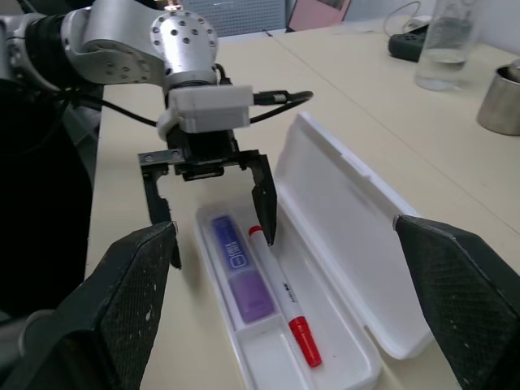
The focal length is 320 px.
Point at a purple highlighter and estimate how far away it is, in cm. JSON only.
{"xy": [249, 292], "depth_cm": 24.9}
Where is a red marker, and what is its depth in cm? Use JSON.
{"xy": [288, 301], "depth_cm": 25.5}
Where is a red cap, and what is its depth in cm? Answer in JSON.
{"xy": [298, 325], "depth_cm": 23.4}
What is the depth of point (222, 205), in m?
0.34
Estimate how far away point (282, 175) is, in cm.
32.8
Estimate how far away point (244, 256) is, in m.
0.28
